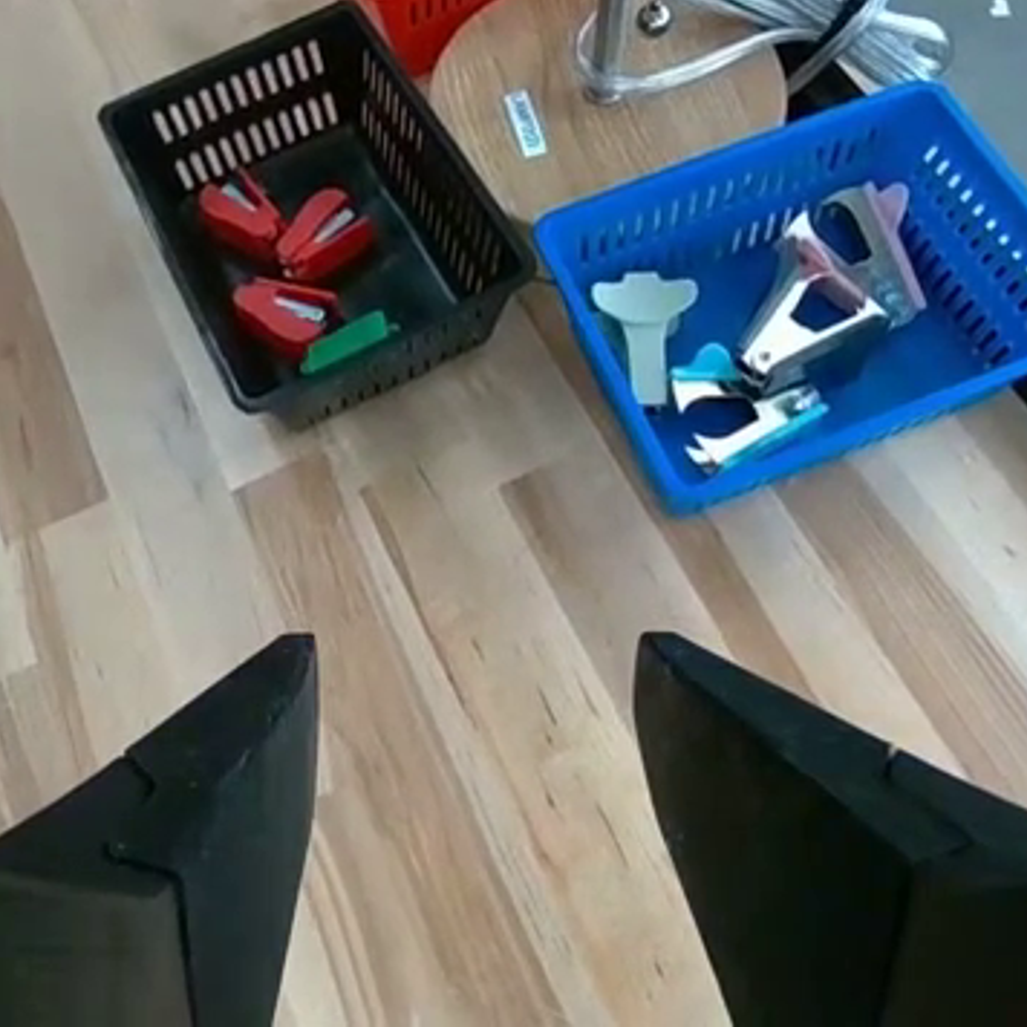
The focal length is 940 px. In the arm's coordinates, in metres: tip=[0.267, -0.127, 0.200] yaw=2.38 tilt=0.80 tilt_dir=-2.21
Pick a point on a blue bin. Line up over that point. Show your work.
Blue bin: pixel (846, 292)
Going straight down, the gripper lands at: (517, 841)
Offset right in the picture ≈ 0.128 m
Offset up in the picture ≈ 0.183 m
Picture right, in the arm's axes = (cos(yaw), sin(yaw)) = (cos(2.38), sin(2.38)) = (-0.724, 0.690)
Picture up, in the arm's axes = (-sin(yaw), cos(yaw)) = (-0.690, -0.724)
Move = offset right * picture right + offset up * picture up = 0.128 * (-0.724, 0.690) + 0.183 * (-0.690, -0.724) = (-0.219, -0.044) m
New position = tip + move = (0.267, -0.127) + (-0.219, -0.044) = (0.048, -0.171) m
Distance to move = sqrt((-0.219)^2 + (-0.044)^2) = 0.223 m
Lined up already (within 0.02 m)? 0.223 >= 0.02, so no
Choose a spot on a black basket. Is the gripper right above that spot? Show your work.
Black basket: pixel (298, 235)
Going straight down, the gripper lands at: (517, 841)
Offset right in the picture ≈ -0.076 m
Offset up in the picture ≈ 0.227 m
Picture right, in the arm's axes = (cos(yaw), sin(yaw)) = (cos(2.38), sin(2.38)) = (-0.724, 0.690)
Picture up, in the arm's axes = (-sin(yaw), cos(yaw)) = (-0.690, -0.724)
Move = offset right * picture right + offset up * picture up = -0.076 * (-0.724, 0.690) + 0.227 * (-0.690, -0.724) = (-0.102, -0.217) m
New position = tip + move = (0.267, -0.127) + (-0.102, -0.217) = (0.165, -0.344) m
Distance to move = sqrt((-0.102)^2 + (-0.217)^2) = 0.240 m
Lined up (within 0.02 m)? 0.240 >= 0.02, so no
